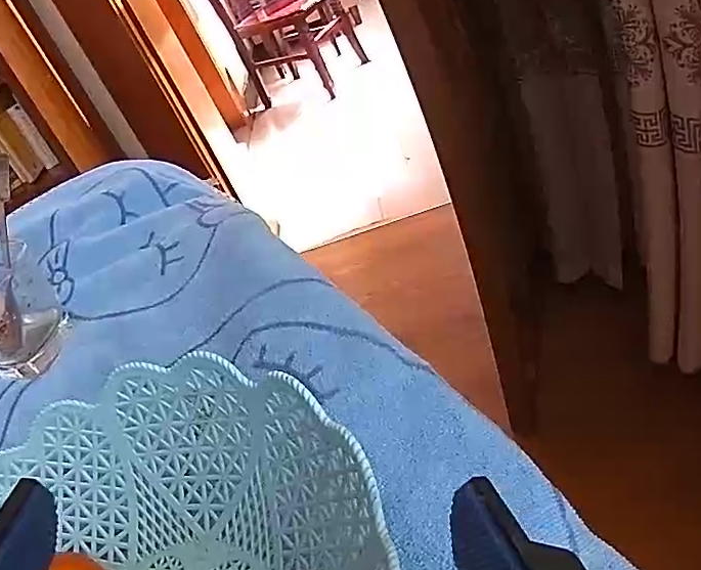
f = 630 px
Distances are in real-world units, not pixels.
Any idea how far point (411, 425) is from point (582, 404)? Reply in plain English. -> Roughly 0.875 m in a straight line.
How far does point (550, 522) lie from the point of view of this shot? Reply in plain English. -> Approximately 0.182 m.
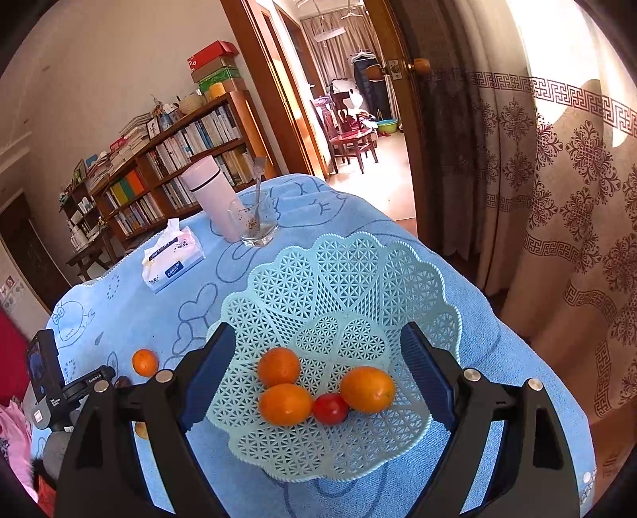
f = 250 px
Any idea how far point (354, 124) is from point (151, 387)? Reply in plain English. -> Roughly 3.315 m in a straight line.
How far does point (340, 331) lie from the point of view of this shot? Reply in plain English. -> Approximately 0.227 m.
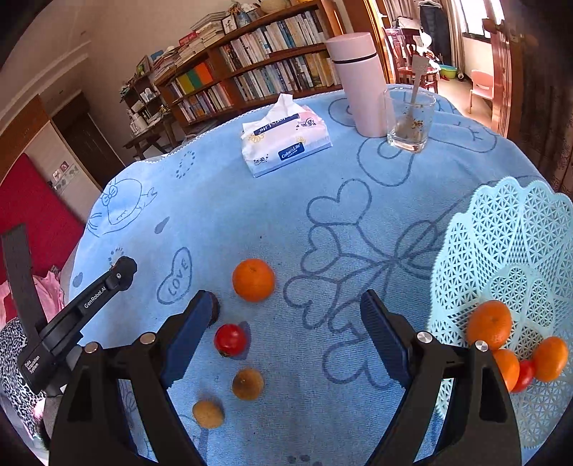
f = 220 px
Any idea how far point (182, 120) is from point (354, 263)? Reply in plain English. -> Roughly 2.170 m in a straight line.
How far does point (354, 263) lie from the point of view of this shot? Reply in plain English. -> Approximately 0.189 m.
